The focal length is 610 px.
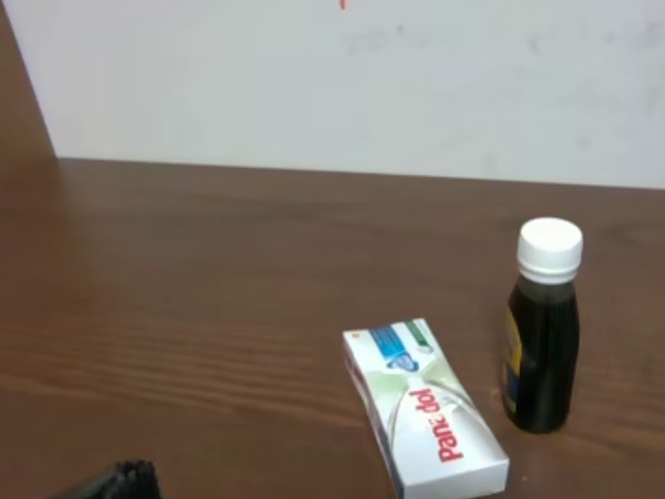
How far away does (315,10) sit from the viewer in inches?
21.51

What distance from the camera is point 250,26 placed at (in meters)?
0.574

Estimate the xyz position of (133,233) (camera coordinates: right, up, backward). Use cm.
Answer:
(-16.8, 1.3, -55.6)

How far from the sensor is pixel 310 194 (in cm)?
59.8

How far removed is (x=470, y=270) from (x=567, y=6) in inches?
9.31

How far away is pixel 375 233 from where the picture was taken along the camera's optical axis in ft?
1.701

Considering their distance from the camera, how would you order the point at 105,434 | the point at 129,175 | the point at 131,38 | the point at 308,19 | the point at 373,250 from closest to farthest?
the point at 105,434 → the point at 373,250 → the point at 308,19 → the point at 131,38 → the point at 129,175

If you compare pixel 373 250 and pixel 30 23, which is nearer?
pixel 373 250

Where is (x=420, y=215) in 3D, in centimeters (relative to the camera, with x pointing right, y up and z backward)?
(8.0, 3.1, -54.3)

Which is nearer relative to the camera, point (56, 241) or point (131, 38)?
point (56, 241)

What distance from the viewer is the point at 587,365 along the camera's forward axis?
0.347 m

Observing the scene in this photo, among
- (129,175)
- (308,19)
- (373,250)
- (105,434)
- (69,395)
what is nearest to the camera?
(105,434)

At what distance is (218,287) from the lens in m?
0.466

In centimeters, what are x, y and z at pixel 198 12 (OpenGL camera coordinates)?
(-11.8, 21.4, -58.2)

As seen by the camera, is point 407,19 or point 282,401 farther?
point 407,19

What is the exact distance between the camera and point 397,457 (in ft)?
0.881

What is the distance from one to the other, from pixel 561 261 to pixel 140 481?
0.213m

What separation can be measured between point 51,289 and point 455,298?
0.981 ft

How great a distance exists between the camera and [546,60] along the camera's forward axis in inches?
20.05

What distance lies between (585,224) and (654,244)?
0.200 feet

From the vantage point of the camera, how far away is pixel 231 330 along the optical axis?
0.417 meters

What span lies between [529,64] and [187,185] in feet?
1.162
